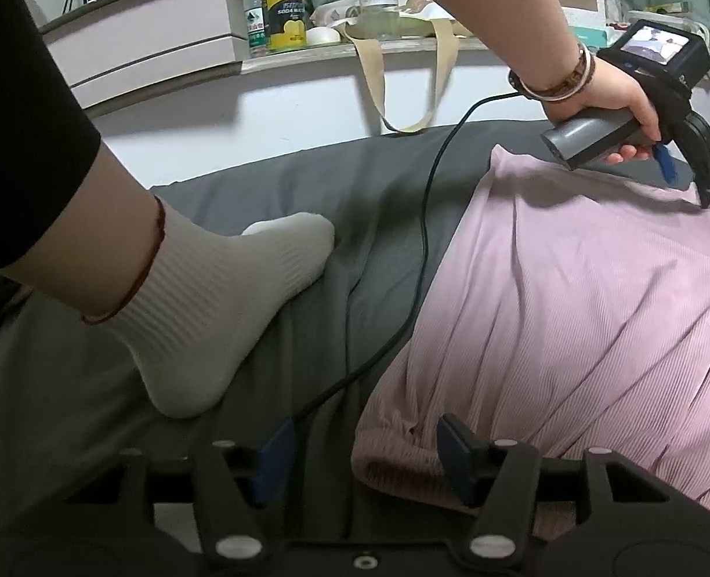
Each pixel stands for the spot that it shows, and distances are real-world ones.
Q1. Next, the distance between the spot at pixel (x=234, y=100) and the spot at pixel (x=678, y=503). Round it.
A1. 27 in.

Q2. In this picture, how far from the camera is the spot at pixel (x=678, y=503)? Round it.
A2. 2 in.

Q3. So how far away from us is the spot at pixel (x=538, y=199) in this picture? Round it.
A3. 15 in.

Q4. What distance is the spot at pixel (x=12, y=351) from the camera at? Round it.
A4. 11 in.

Q5. Which one is more distant from the lens: the spot at pixel (x=306, y=206) or the spot at pixel (x=290, y=372)?
A5. The spot at pixel (x=306, y=206).

Q6. Which is closest to the camera between the spot at pixel (x=161, y=246) and the spot at pixel (x=234, y=100)?
A6. The spot at pixel (x=161, y=246).

Q7. How far apart, point to point, are the spot at pixel (x=538, y=199) and the spot at pixel (x=12, y=351)? Round it.
A7. 20 in.

Q8. distance the spot at pixel (x=290, y=372) and the spot at pixel (x=306, y=206)
Round it.
A8. 9 in.

